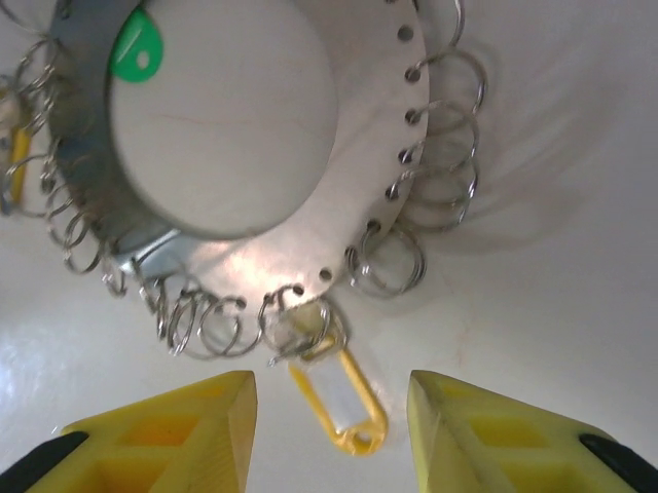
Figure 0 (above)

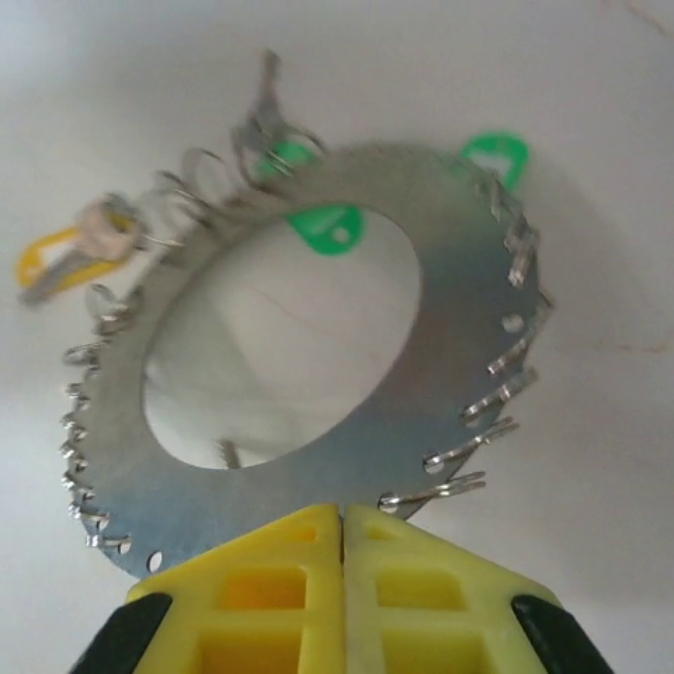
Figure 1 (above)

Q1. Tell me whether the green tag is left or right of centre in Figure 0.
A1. Left

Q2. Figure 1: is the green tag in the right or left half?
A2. Right

